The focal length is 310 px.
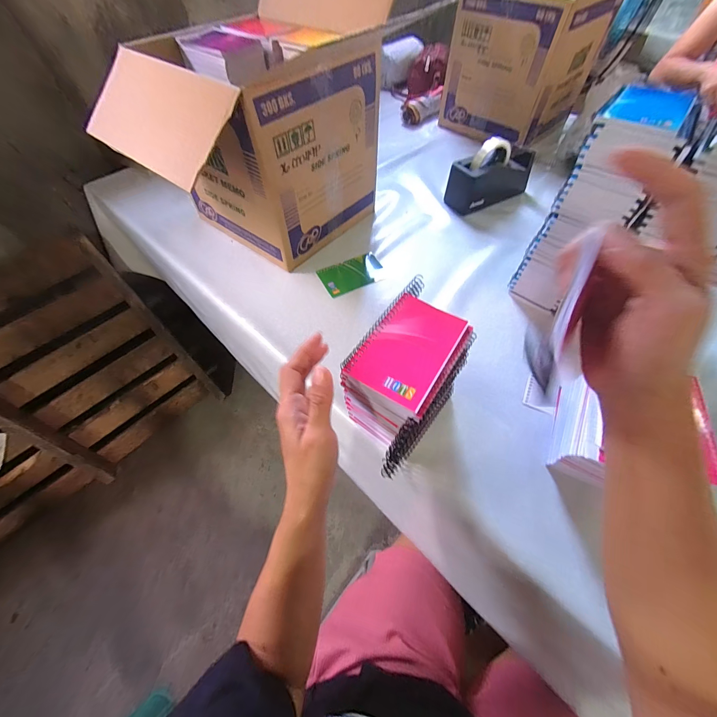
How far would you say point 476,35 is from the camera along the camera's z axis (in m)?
0.751

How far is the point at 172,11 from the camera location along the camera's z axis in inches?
31.21

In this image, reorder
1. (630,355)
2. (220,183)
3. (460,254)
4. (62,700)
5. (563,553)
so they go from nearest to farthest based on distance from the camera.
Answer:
(630,355) < (563,553) < (220,183) < (460,254) < (62,700)

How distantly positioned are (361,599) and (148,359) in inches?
41.98

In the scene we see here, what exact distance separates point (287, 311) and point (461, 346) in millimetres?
345

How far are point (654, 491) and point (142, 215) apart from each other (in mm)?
940

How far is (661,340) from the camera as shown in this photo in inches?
6.35

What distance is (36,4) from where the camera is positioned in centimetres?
64.8

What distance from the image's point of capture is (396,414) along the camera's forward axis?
0.302 meters

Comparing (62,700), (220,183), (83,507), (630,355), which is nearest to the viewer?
(630,355)

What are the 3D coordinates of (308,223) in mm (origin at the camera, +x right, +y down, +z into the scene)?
(-93, -253, 579)

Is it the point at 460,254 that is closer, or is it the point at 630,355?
the point at 630,355

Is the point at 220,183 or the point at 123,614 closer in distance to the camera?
the point at 220,183

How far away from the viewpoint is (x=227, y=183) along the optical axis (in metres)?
0.543

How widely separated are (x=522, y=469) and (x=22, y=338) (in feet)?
4.156

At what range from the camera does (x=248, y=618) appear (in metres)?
0.285

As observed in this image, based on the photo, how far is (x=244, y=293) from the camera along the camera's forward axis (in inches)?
23.47

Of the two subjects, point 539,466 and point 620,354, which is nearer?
point 620,354

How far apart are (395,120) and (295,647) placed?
3.997ft

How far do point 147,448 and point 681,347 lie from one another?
1.481 m

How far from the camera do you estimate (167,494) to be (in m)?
1.137

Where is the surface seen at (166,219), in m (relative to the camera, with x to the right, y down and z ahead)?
(-0.434, -0.314, 0.698)

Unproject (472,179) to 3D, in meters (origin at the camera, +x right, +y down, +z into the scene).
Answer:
(0.241, -0.379, 0.654)
